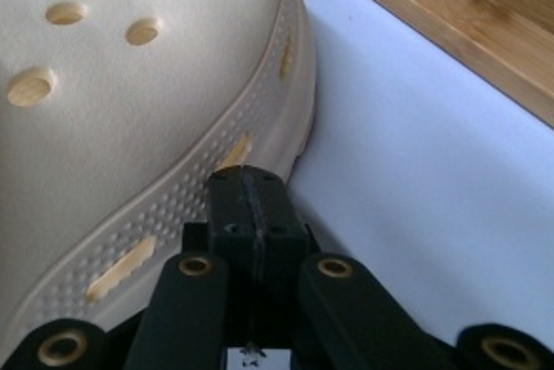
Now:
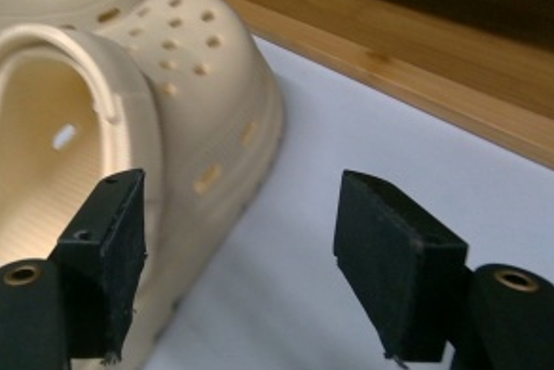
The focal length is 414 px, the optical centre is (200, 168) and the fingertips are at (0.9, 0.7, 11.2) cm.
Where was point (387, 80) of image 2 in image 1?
[499, 59]
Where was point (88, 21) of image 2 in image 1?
out of view
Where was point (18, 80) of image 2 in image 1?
out of view
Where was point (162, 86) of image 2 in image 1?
[19, 80]
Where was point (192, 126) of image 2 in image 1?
[89, 173]
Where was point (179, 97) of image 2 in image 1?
[61, 107]
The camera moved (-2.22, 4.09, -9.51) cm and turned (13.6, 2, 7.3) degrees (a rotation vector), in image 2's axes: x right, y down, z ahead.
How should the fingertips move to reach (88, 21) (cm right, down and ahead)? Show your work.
Match in image 1: out of view, so can't triangulate
Depth by eye: about 29.8 cm
Right of the camera = (x - centre x) * depth / focal length = (88 - 200) * 29.8 / 414 = -8.1 cm
Down from the camera = (y - centre y) * depth / focal length = (21 - 168) * 29.8 / 414 = -10.6 cm
From the fingertips = (right, down, depth) - fingertips = (-8.1, -10.6, 29.8) - (0.9, 0.7, 11.2) = (-9.0, -11.3, 18.6) cm
Would closing now pinch that exact spot? no
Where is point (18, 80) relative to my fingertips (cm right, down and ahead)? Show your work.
Match in image 1: out of view, so can't triangulate
Depth by eye: about 16.7 cm
Right of the camera = (x - centre x) * depth / focal length = (18 - 200) * 16.7 / 414 = -7.3 cm
Down from the camera = (y - centre y) * depth / focal length = (80 - 168) * 16.7 / 414 = -3.5 cm
From the fingertips = (right, down, depth) - fingertips = (-7.3, -3.5, 16.7) - (0.9, 0.7, 11.2) = (-8.2, -4.2, 5.5) cm
Would closing now pinch that exact spot? no
